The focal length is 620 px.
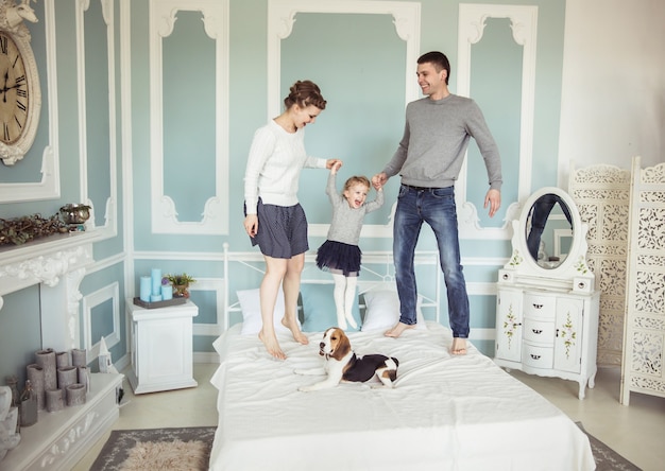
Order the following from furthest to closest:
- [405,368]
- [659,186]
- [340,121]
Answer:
[340,121]
[659,186]
[405,368]

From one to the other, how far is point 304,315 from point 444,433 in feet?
6.00

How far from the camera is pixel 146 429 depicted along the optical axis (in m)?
3.46

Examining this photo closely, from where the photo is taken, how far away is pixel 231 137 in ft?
15.3

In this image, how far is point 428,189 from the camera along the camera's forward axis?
143 inches

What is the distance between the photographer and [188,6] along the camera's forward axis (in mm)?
4582

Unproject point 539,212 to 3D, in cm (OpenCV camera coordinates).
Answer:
(152, -17, 453)

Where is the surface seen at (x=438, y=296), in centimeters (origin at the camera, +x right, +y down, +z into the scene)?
(76, 44, 445)

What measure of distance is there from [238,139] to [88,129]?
111 cm

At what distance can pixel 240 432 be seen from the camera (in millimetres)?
2354

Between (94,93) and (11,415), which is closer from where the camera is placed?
(11,415)

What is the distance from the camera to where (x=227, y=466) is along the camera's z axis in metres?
2.26

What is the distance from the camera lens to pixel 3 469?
2.45 meters

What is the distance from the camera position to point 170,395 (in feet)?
13.2

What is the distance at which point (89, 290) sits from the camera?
4.03 meters

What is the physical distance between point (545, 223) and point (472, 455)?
2546 millimetres

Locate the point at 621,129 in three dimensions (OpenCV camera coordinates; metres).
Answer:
(2.22, -0.81, 4.71)

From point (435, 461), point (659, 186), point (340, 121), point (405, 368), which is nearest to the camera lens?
point (435, 461)

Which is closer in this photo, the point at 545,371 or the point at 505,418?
the point at 505,418

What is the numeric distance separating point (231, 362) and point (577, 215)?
2648 millimetres

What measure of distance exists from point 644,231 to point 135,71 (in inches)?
147

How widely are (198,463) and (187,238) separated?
6.93 feet

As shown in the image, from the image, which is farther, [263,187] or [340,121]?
[340,121]
